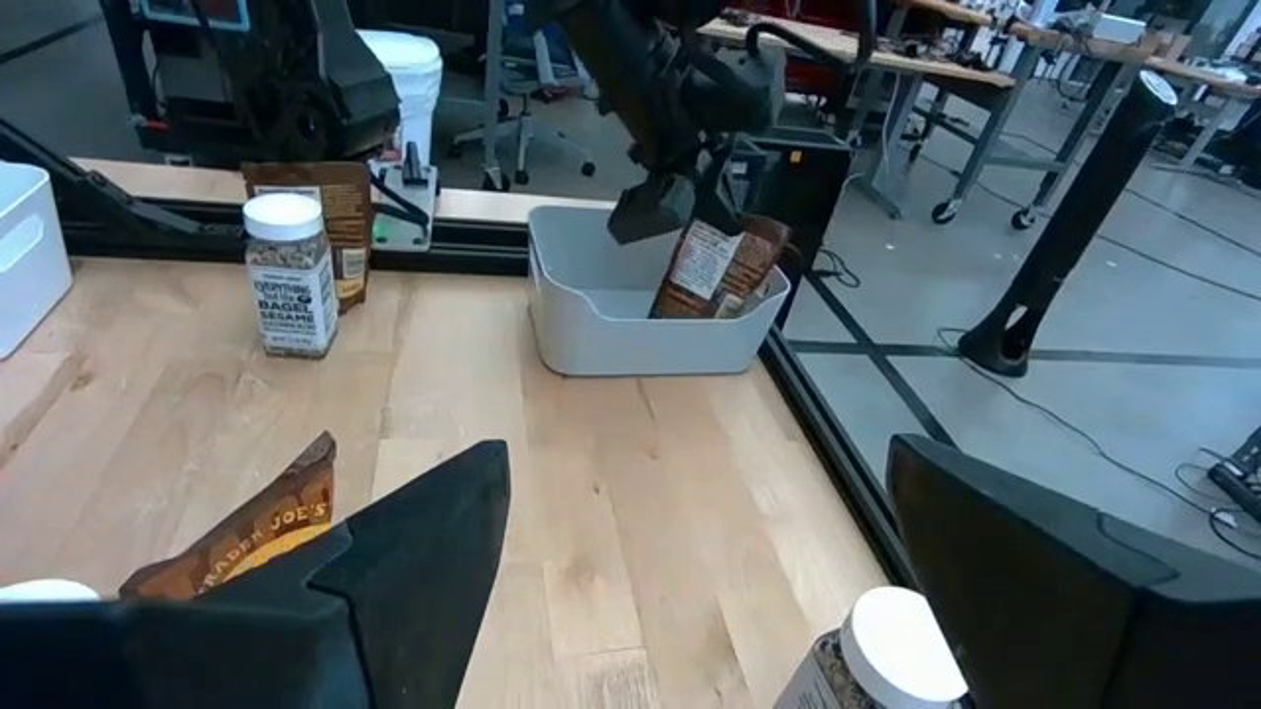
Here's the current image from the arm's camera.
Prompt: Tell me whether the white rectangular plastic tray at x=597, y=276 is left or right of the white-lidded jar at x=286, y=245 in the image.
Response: right

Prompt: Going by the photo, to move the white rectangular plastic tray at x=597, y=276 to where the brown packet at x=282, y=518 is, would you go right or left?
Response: left

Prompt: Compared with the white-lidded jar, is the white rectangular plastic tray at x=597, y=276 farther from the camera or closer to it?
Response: farther

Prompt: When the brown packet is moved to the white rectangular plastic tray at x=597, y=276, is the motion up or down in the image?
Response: up

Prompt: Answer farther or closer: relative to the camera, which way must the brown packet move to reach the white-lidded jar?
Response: farther

